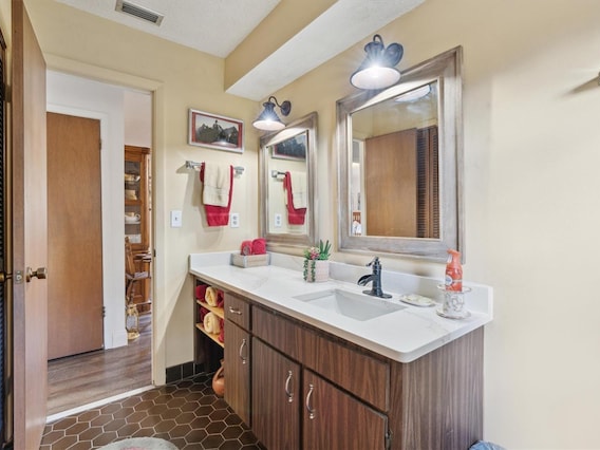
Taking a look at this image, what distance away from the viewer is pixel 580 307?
1.01 metres

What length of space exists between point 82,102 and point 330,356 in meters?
2.94

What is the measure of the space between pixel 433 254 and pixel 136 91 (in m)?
2.18

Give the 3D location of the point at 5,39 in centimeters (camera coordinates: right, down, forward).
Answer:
(-135, -85, 149)

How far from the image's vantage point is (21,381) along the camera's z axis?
1.26m

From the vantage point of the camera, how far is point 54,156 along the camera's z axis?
2.66 metres

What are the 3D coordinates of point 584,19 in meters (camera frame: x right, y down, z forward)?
(0.94, -0.68, 1.00)

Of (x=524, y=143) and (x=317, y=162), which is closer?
(x=524, y=143)

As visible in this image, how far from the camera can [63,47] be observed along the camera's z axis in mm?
1902

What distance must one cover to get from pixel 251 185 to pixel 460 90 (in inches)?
67.6

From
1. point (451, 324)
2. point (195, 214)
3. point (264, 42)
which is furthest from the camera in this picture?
point (195, 214)

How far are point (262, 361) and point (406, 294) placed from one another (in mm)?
753

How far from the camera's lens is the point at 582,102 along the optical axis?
100cm

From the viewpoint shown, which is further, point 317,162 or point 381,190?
point 317,162

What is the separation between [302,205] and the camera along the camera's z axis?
222cm

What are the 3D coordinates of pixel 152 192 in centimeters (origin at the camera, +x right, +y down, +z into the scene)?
(-103, -23, 223)

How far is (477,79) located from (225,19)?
1571 mm

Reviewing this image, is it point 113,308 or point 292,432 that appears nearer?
point 292,432

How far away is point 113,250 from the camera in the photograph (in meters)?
2.90

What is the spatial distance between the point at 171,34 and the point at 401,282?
2193 mm

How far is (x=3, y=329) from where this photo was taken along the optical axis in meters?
1.51

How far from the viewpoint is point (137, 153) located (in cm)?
438

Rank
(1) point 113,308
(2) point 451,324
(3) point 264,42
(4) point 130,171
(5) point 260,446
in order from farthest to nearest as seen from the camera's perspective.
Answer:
(4) point 130,171 > (1) point 113,308 > (3) point 264,42 > (5) point 260,446 > (2) point 451,324
